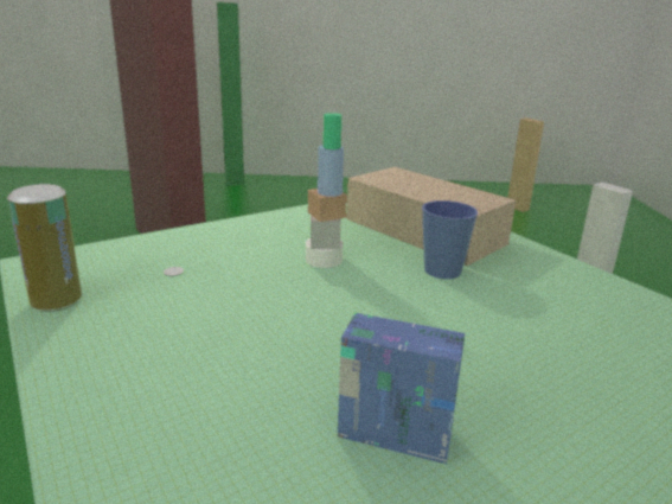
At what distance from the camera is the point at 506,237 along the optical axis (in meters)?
0.79

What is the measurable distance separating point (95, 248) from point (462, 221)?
51.1 cm

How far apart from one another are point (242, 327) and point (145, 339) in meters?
0.10

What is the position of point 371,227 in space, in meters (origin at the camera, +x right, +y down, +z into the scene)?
(0.059, -0.041, 0.846)

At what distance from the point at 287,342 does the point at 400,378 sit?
0.19m

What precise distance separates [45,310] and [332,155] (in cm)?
37.2

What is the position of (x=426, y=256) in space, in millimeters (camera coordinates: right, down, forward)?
(121, 6, 697)

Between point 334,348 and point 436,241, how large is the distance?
213mm

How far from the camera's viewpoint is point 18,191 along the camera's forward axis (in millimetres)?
556

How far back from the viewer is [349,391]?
41.0 centimetres

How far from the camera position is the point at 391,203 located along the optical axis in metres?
0.80

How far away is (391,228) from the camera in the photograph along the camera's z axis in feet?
2.67

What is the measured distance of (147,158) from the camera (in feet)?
8.13

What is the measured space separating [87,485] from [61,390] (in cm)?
12.0

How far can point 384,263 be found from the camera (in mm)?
731

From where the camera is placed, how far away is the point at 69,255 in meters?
0.58

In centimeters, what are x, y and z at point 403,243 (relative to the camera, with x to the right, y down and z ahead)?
(10.4, -1.3, 79.8)

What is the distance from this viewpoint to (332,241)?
0.70 metres
